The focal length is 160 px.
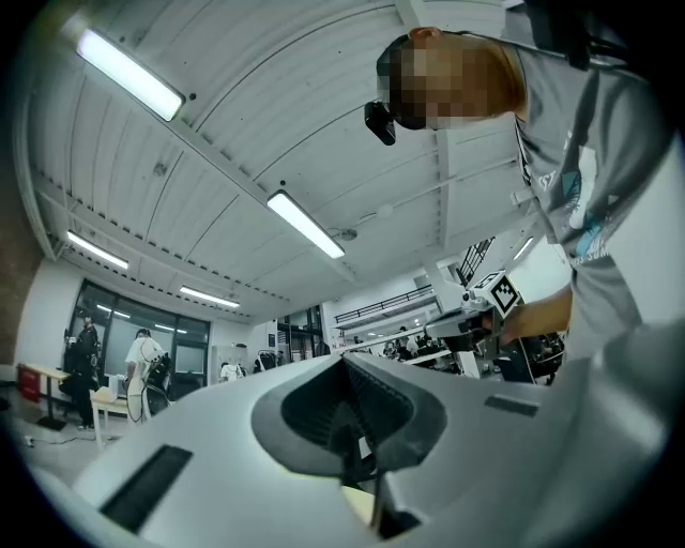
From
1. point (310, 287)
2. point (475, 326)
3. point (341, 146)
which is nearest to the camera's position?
point (475, 326)

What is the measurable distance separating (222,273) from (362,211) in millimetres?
2683

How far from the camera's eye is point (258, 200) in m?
1.406

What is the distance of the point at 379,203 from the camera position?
1.992 m

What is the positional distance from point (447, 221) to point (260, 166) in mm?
2580

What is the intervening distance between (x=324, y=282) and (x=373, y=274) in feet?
3.554

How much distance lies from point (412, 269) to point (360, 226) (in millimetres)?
1622

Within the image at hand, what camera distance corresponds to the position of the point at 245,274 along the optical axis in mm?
2780

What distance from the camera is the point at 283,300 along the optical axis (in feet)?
13.243

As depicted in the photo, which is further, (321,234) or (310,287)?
(310,287)

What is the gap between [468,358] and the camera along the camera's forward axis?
1.802 meters

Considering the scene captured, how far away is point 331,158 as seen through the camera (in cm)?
139.7

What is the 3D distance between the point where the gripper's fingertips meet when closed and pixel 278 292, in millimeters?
3846

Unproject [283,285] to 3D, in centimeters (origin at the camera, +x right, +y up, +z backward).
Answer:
(-125.3, -25.3, -336.8)

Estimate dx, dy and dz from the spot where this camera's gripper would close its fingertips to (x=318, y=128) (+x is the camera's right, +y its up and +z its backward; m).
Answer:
(-0.206, 1.335, -1.019)

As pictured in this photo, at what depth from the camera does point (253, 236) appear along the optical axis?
205.7 centimetres

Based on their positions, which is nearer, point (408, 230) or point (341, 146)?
point (341, 146)

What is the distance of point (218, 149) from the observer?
3.402ft

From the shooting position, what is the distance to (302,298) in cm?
409.1

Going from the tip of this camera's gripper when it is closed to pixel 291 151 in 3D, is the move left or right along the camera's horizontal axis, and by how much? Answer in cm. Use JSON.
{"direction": "left", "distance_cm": 46.9}

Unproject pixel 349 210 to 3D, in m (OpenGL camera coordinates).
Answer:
(0.112, 0.828, -2.012)

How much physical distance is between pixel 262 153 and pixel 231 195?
0.607 metres

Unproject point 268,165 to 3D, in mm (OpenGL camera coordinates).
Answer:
(-711, 1062, -1319)

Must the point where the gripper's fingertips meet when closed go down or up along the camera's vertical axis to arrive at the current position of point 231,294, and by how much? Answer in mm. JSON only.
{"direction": "down", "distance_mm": 434}

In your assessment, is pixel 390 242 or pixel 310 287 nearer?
pixel 390 242

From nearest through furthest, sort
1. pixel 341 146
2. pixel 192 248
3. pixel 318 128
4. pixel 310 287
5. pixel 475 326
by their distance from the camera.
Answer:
1. pixel 475 326
2. pixel 318 128
3. pixel 341 146
4. pixel 192 248
5. pixel 310 287

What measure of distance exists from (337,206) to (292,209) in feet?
2.268
